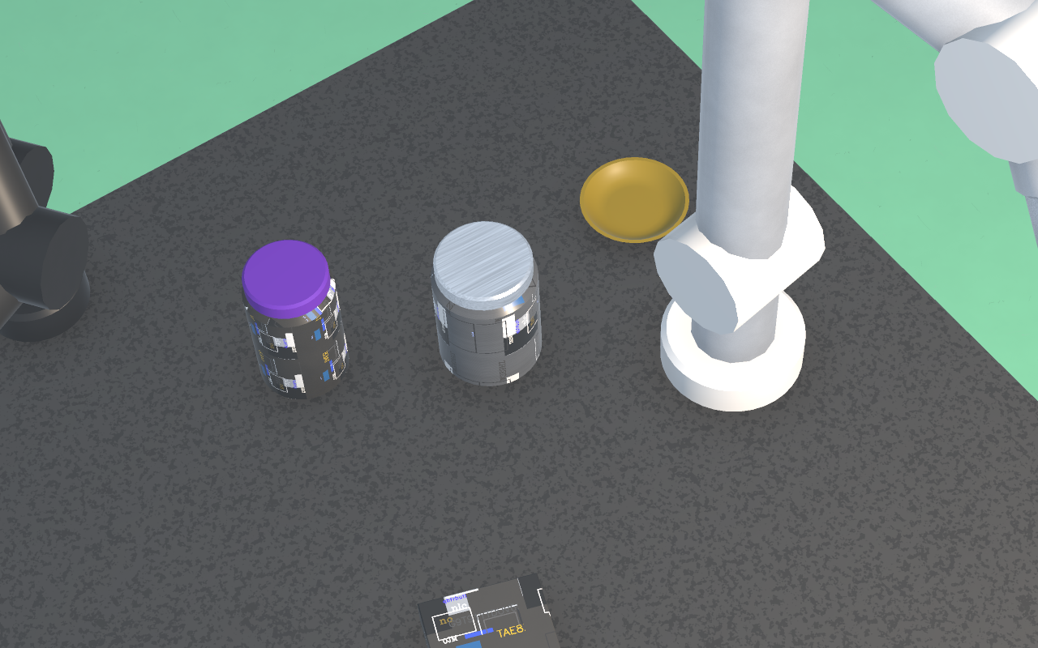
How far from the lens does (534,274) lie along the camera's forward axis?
4.964ft

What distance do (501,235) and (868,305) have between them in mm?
295

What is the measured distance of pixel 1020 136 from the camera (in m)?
1.158

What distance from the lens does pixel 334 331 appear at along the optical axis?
1.526 m

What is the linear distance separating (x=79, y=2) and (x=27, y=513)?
1.326 metres

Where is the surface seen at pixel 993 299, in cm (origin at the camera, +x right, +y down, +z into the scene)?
(53.6, -2.8, 239.4)

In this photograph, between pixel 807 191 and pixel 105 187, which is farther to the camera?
pixel 105 187

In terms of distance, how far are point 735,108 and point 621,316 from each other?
327mm

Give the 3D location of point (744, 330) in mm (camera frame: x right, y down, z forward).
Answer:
(159, 4, 1502)

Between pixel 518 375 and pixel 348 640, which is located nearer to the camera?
pixel 348 640

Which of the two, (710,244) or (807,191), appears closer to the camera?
(710,244)

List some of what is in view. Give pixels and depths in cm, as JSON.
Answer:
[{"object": "bowl", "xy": [634, 200], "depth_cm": 166.3}]

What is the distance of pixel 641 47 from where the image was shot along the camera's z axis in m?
1.760

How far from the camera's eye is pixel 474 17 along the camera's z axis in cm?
178.7

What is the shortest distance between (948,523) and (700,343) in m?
0.218

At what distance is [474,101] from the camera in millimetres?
1733

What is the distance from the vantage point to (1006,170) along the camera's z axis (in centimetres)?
250.0

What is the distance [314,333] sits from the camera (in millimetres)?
1505
